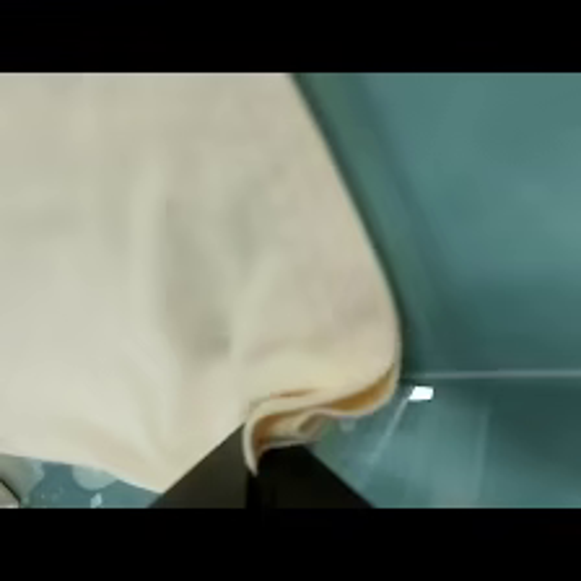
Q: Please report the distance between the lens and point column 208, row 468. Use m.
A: 0.156 m
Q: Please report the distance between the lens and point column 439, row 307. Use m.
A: 0.139 m
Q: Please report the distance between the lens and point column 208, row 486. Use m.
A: 0.142 m
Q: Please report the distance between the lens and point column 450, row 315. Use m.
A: 0.139 m
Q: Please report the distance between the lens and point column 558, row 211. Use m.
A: 0.109 m
